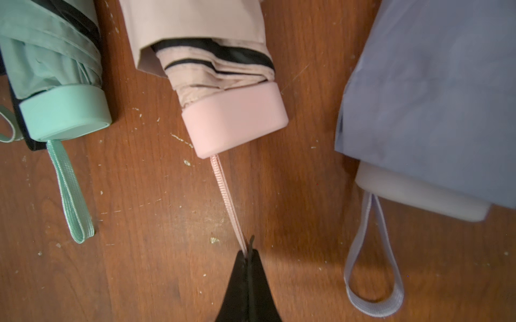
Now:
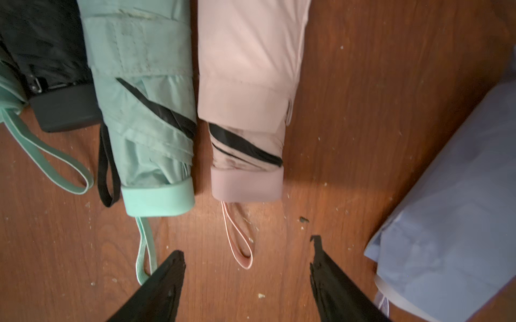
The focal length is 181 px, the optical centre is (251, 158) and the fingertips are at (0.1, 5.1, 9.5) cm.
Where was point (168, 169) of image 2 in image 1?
[58, 69]
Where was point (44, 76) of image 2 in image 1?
out of view
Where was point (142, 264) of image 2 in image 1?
[72, 215]
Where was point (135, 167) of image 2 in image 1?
[30, 78]
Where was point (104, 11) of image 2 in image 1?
out of view
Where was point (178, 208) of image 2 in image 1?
[79, 114]
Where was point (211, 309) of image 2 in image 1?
[160, 268]
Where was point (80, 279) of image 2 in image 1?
[28, 250]
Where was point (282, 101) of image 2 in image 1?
out of view
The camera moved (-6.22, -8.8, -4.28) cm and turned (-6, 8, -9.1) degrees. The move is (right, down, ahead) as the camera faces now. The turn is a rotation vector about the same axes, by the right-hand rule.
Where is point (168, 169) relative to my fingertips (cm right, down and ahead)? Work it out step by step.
Match in image 1: (58, 69)
Lens distortion: small
With the camera's turn undone = (58, 69) rotated by (6, -8, 9.1) degrees = (-1, -17)
Parallax in y = -17 - 169 = -186 px
Pixels from centre = -17 - 158 = -175 px
Depth = (focal length · move down - pixels from centre · move ahead) / parallax = (181 · (-8.8) - (-175) · (-4.28)) / (-186) = (-1592.8 - 749) / (-186) = -2341.8 / (-186) = 12.6 cm
Right of the camera = (x - centre x) · depth / focal length = (168 - 251) · 12.6 / 181 = -5.8 cm
Down from the camera = (y - centre y) · depth / focal length = (169 - 158) · 12.6 / 181 = 0.8 cm
Offset = (right, down, depth) - fingertips = (-5.8, 0.8, 12.6) - (0.1, 5.1, 9.5) = (-5.9, -4.3, 3.1) cm
Between the fingers? no
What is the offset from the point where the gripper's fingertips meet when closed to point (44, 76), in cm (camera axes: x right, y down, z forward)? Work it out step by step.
Match in image 1: out of view, so can't triangulate
Depth ≈ 12.3 cm
Right of the camera ≈ -14.1 cm
Down from the camera ≈ -5.2 cm
Offset = (right, down, depth) - fingertips = (-14.1, -5.2, 12.3) - (0.1, 5.1, 9.5) = (-14.2, -10.3, 2.8) cm
Between the fingers? no
